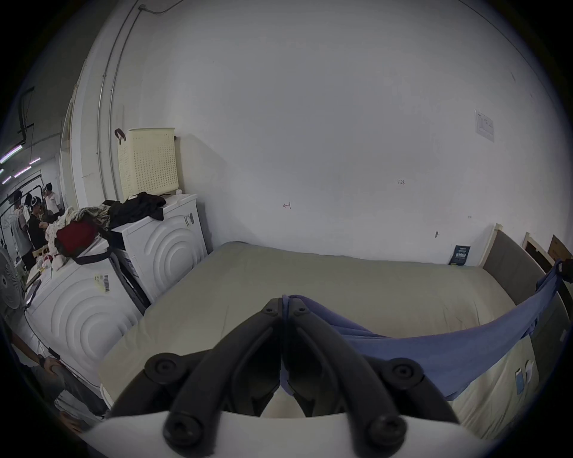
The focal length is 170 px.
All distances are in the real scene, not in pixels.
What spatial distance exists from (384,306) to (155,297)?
1121mm

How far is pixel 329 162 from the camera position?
826 millimetres

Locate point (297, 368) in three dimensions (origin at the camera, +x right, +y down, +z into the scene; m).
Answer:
(0.006, 0.082, 0.077)

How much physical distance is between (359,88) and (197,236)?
51.76 inches

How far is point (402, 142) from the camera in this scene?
2.211 feet

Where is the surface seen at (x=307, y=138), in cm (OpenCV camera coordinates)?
(10.7, -48.1, 80.4)

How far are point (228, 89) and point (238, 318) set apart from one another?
4.023ft

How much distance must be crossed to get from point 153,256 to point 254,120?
0.921m

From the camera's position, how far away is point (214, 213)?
115.4cm

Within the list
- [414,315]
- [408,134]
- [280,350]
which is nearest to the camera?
[280,350]

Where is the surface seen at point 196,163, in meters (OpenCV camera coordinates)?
(-0.637, -0.466, 1.027)

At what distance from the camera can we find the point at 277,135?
0.833 m

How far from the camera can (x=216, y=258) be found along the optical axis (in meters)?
0.928

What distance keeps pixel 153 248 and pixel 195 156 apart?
2.257 ft

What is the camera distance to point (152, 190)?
0.813 m

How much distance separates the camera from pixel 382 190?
808mm

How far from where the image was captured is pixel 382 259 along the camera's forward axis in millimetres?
957

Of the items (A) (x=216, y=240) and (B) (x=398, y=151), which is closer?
(B) (x=398, y=151)

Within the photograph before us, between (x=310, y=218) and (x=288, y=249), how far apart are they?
25.9 centimetres

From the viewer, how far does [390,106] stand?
0.610 meters

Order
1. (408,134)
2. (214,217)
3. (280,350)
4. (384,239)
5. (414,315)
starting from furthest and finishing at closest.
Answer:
(214,217) > (384,239) > (408,134) > (414,315) > (280,350)

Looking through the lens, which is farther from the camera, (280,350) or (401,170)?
(401,170)

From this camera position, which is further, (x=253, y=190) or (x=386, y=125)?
(x=253, y=190)
